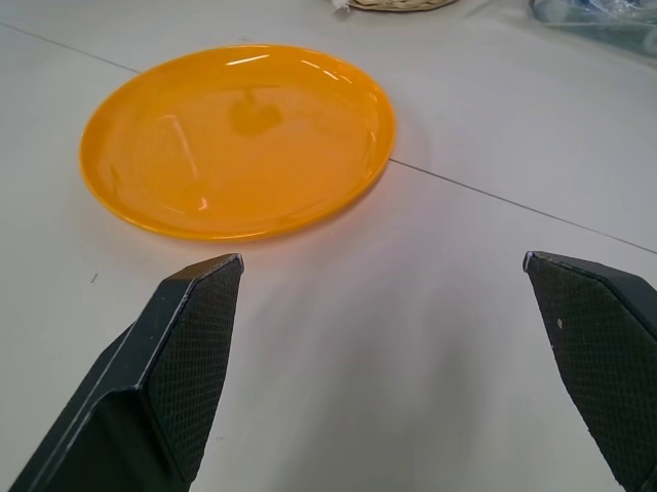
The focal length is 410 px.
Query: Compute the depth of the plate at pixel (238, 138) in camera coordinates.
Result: 11.6in
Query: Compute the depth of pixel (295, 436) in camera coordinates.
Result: 6.5in
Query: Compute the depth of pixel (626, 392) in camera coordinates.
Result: 2.7in
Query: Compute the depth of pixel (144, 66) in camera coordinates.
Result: 14.4in
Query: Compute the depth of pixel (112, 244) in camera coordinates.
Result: 9.1in
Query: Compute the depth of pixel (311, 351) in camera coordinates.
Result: 7.5in
